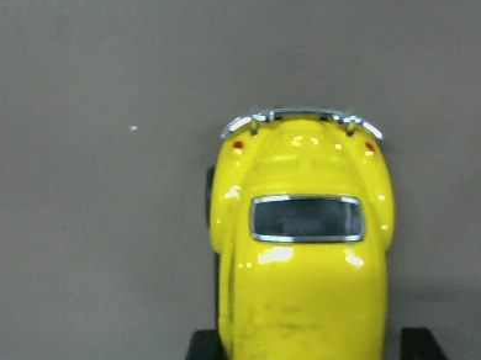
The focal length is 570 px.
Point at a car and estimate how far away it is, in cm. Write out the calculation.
Location: (300, 202)
Opposite edges: (217, 279), (386, 279)
Size in pixels = 386 - 217 = 169 px
Physical size ~ 4.1 cm
Distance from the camera = focal length * physical size / size in pixels = 570 * 4.1 / 169 = 13.8 cm
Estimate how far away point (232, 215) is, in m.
0.14
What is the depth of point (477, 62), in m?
0.15
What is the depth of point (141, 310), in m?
0.17
